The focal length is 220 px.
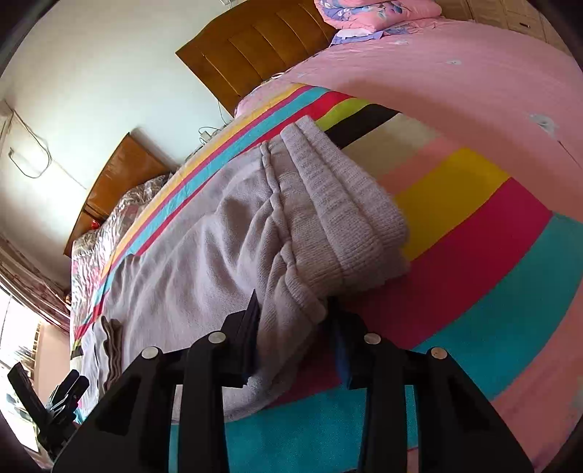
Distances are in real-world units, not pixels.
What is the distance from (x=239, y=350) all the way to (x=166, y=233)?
0.267 m

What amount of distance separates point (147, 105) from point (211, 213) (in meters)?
1.562

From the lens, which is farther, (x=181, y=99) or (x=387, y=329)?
(x=181, y=99)

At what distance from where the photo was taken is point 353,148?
19.3 centimetres

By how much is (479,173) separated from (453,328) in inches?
4.36

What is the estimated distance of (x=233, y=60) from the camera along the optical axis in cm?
100.1

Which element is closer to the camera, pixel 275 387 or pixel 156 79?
pixel 275 387

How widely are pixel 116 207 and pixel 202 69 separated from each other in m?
1.156

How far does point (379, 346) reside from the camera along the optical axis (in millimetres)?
72

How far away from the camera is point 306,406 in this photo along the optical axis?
0.102m

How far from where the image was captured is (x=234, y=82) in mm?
1102

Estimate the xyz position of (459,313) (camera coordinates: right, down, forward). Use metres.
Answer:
(0.087, 0.038, 0.090)

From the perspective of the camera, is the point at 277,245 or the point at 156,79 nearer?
the point at 277,245

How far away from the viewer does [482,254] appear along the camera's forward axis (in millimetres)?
95

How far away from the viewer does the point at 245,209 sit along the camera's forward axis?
0.164m

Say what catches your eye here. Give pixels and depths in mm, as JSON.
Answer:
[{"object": "pants", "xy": [204, 262], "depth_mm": 173}, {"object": "ribbed waistband", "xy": [339, 218], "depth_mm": 111}]

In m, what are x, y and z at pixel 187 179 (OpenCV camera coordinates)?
(-0.217, -0.126, 0.411)

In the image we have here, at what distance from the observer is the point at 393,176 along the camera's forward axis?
6.12 inches
